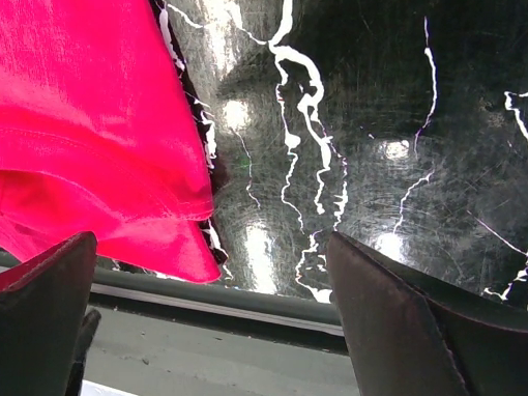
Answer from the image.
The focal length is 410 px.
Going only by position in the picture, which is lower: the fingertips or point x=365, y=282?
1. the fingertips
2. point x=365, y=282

2. point x=365, y=282

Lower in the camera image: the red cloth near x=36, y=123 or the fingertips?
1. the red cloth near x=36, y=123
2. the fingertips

2. the fingertips

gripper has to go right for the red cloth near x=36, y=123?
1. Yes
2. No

2. No

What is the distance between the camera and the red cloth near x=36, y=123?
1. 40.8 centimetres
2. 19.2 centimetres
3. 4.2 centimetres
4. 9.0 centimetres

2. 19.2 centimetres

